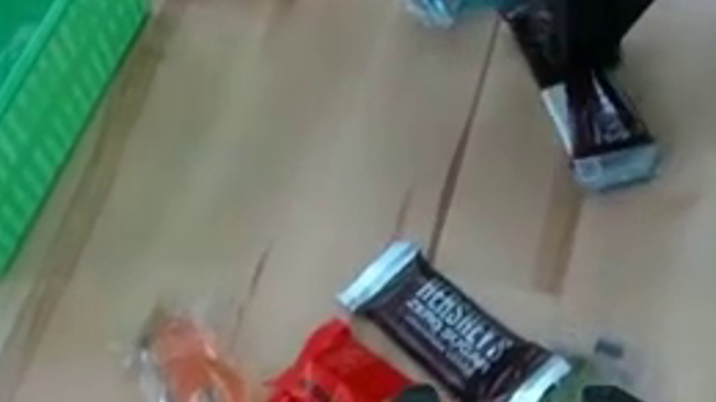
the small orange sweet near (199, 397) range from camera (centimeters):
28.1
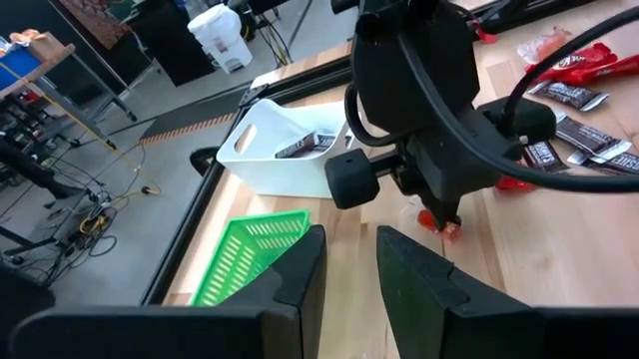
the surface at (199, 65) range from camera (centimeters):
387.6
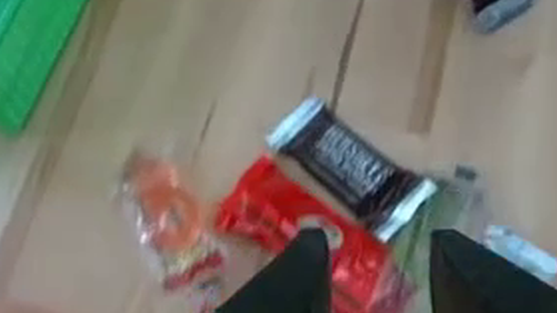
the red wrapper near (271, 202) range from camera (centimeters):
26.6
